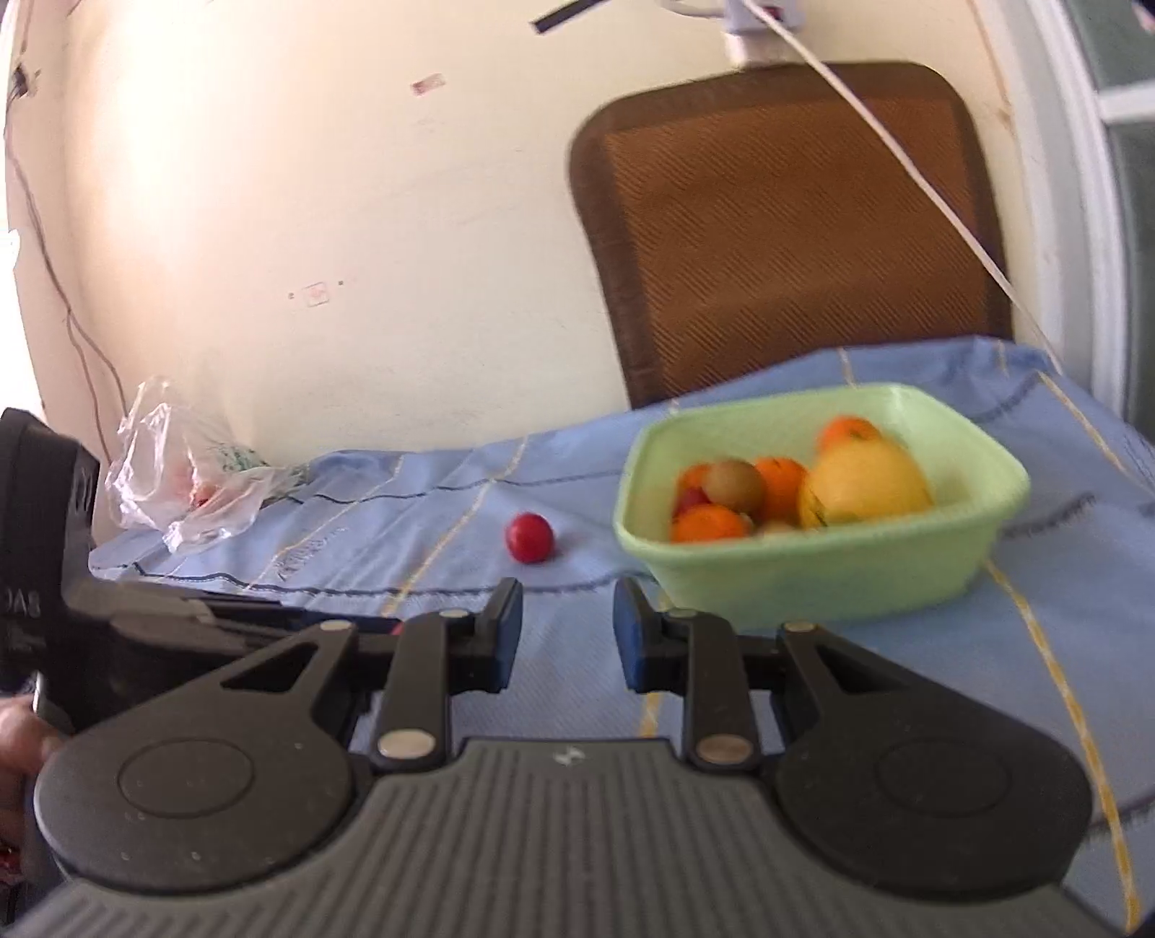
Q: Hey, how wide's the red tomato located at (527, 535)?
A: 2.7 centimetres
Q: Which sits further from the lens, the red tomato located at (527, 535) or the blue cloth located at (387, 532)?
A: The blue cloth
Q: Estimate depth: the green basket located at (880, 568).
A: 16.7 centimetres
